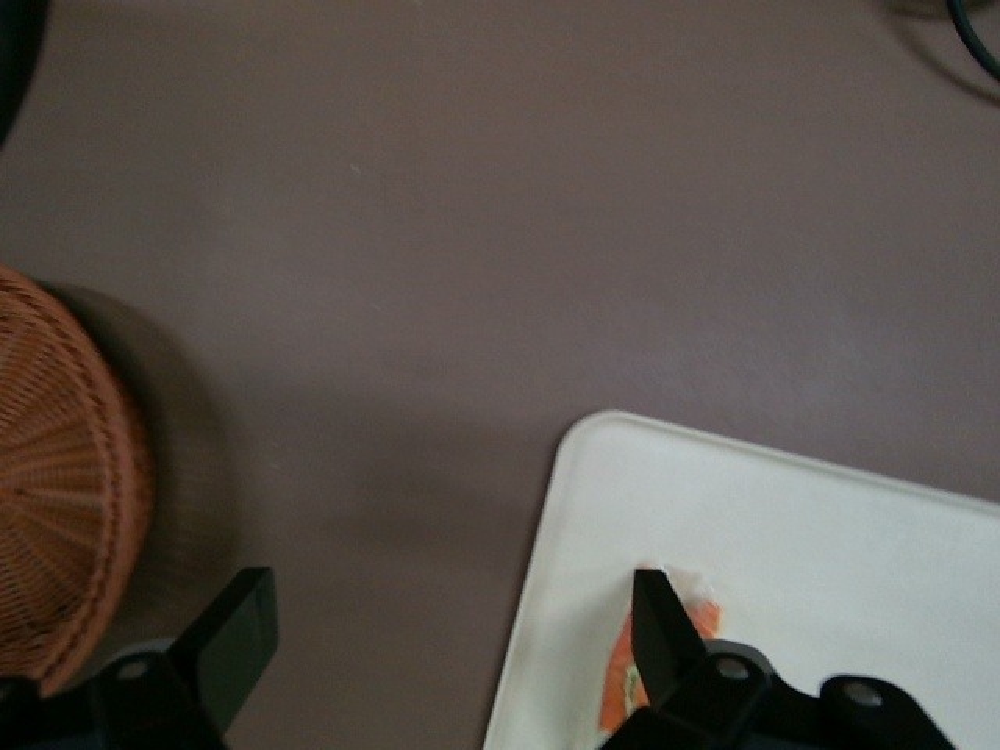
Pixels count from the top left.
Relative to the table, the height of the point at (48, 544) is 1.7 cm.
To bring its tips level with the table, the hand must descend 20.7 cm.
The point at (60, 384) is 1.7 cm above the table.
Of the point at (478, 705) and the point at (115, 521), the point at (115, 521) is higher.
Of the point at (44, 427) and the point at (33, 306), the point at (44, 427) is lower.
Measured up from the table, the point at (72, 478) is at 1.8 cm.
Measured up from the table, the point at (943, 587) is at 0.0 cm.
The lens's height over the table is 36.9 cm.
